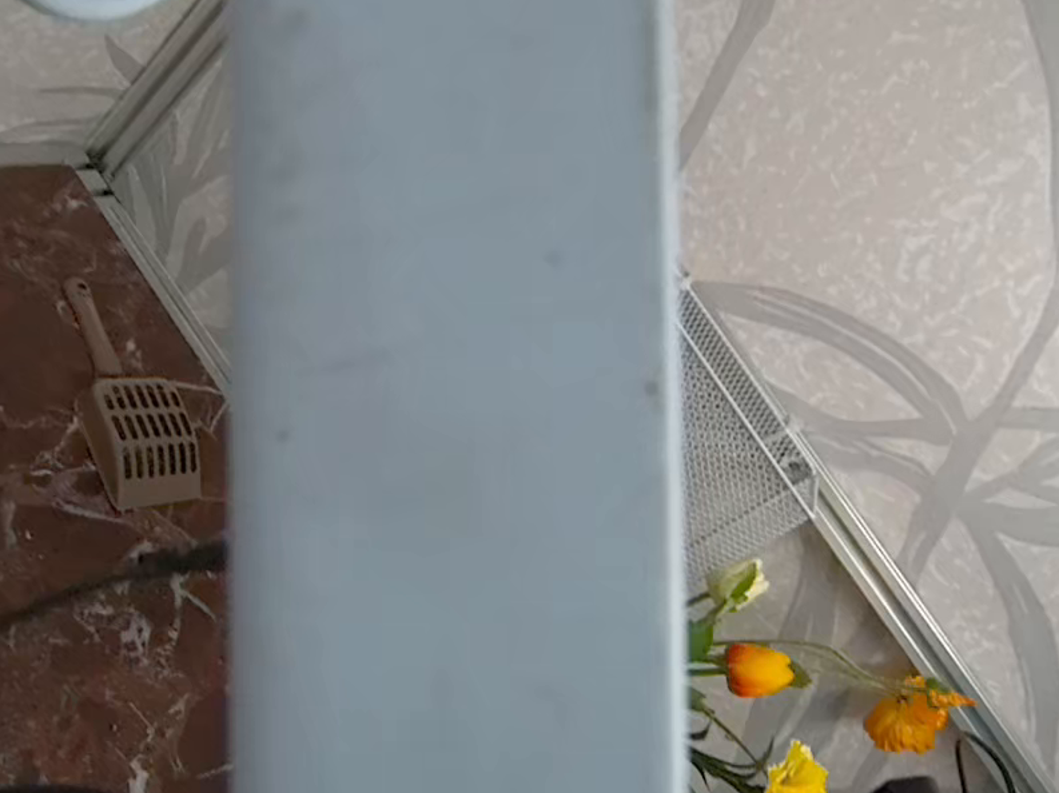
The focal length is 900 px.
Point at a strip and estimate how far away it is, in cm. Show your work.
Pixel: (450, 386)
Edge pixels: (233, 356), (677, 356)
Size in the image = 677 − 233 = 444 px
Actual size ≈ 2.9 cm
Distance from the camera = focal length × actual size ÷ size in the image = 900 × 2.9 ÷ 444 = 5.9 cm
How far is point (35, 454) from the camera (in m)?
0.630
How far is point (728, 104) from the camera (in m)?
0.714
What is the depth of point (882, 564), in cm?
71.9
